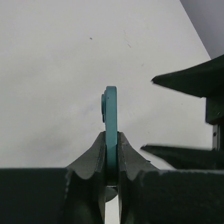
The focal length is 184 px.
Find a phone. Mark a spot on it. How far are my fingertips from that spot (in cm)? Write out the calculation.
Where the fingertips would meet: at (112, 135), depth ≈ 14.9 cm
Phone: at (111, 117), depth ≈ 12.2 cm
Forward = object depth − fingertip depth = 12.2 − 14.9 = -2.7 cm
Right of the fingertips ≈ -0.1 cm
Down from the fingertips ≈ -1.6 cm
Straight-line distance = √(forward² + right² + down²) = √((-2.7)² + (-0.1)² + (-1.6)²) = 3.1 cm
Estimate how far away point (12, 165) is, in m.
0.38
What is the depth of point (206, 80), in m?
0.22
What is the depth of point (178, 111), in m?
0.56
